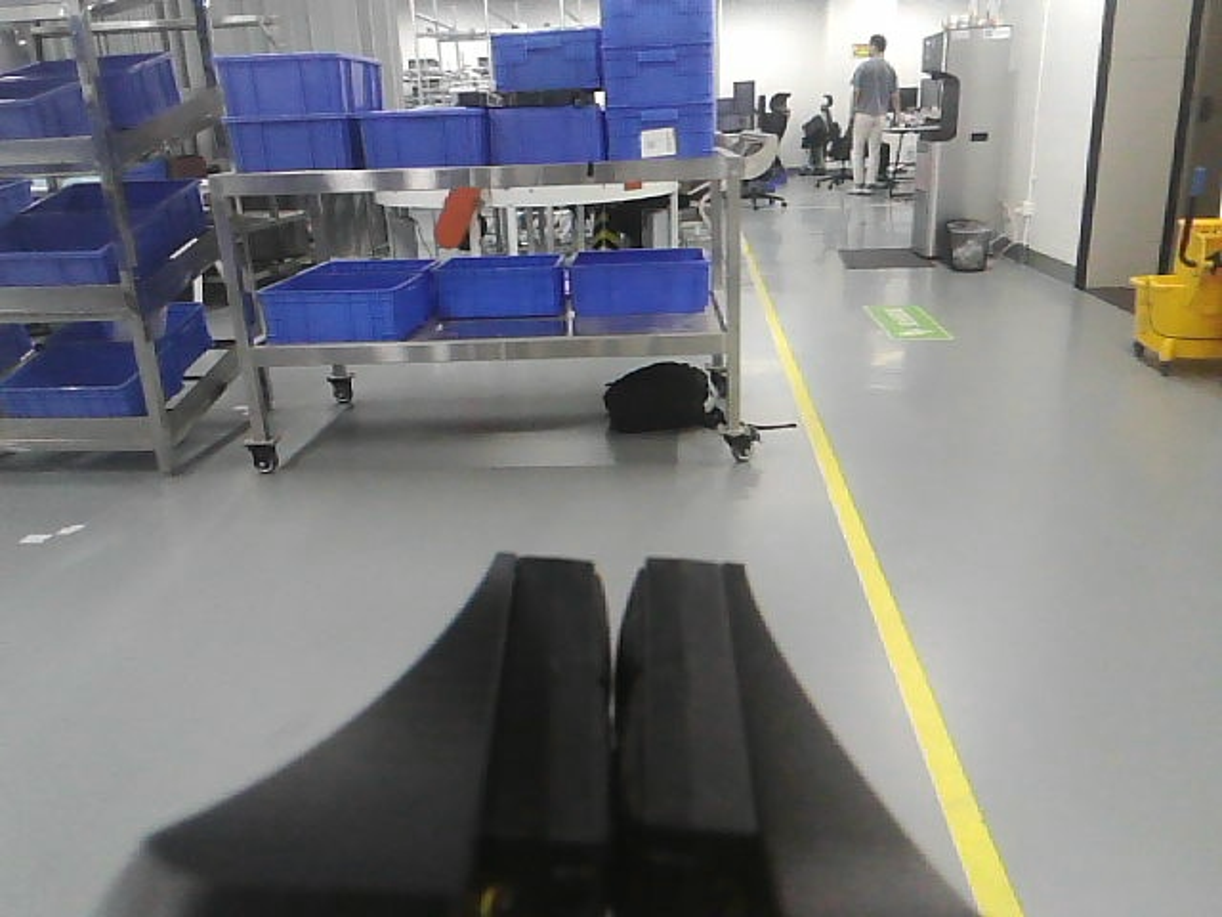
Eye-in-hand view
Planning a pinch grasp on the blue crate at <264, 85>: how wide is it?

The blue crate at <264, 85>: about 15 centimeters.

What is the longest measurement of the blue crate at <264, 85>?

It's about 44 centimeters long.

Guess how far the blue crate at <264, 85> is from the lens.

The camera is 249 centimeters from the blue crate at <264, 85>.

